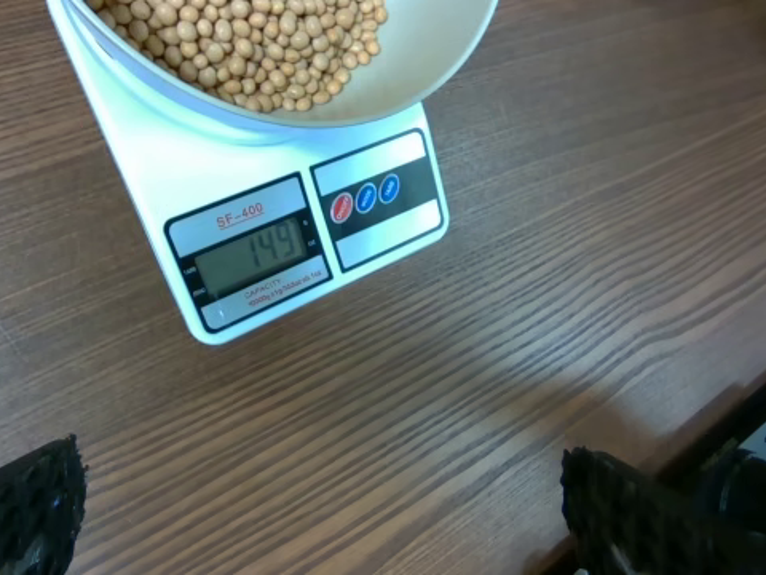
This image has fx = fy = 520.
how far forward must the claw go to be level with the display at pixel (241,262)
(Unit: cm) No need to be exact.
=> 15 cm
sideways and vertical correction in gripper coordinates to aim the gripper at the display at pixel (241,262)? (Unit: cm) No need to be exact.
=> 4 cm left, 2 cm down
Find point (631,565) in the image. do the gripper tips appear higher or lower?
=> higher
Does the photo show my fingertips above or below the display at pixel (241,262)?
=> below
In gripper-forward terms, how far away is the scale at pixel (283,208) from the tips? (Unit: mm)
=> 164 mm
